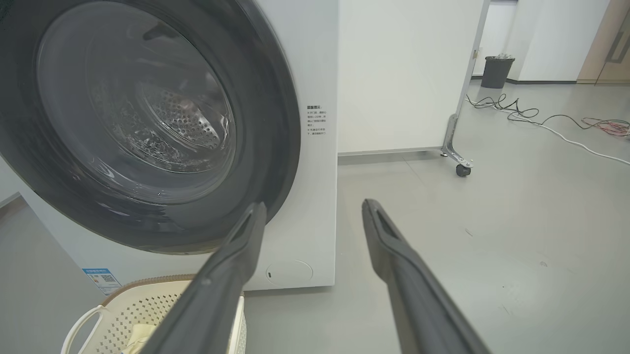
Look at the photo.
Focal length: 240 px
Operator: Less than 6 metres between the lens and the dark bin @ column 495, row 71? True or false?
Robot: True.
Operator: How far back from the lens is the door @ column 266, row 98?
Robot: 0.301 metres.
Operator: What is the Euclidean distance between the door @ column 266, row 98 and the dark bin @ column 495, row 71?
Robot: 3.017 metres.
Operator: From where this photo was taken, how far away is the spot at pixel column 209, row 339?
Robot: 0.057 metres.
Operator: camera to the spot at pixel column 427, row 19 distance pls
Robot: 0.860 metres.
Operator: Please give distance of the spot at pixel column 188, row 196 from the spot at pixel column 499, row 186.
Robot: 1.086 metres.
